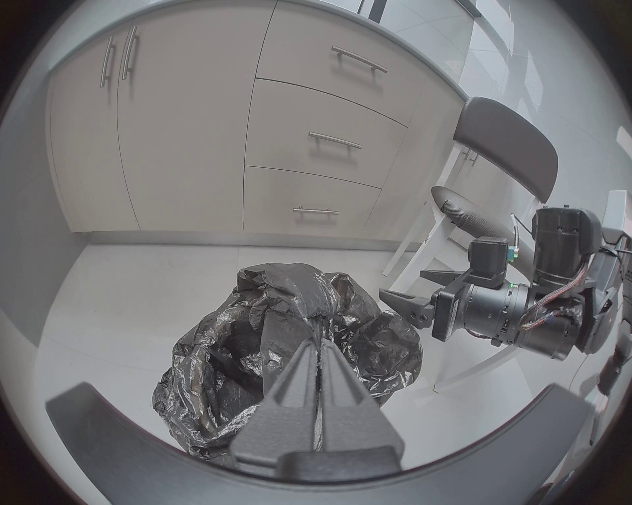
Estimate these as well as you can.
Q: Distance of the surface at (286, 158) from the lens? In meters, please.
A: 0.422 meters
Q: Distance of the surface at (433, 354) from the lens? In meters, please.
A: 0.474 meters
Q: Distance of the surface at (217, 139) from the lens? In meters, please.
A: 0.338 meters
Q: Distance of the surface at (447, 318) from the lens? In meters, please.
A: 0.121 meters
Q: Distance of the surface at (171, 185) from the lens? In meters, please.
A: 0.372 meters
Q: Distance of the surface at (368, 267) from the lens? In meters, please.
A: 0.751 meters
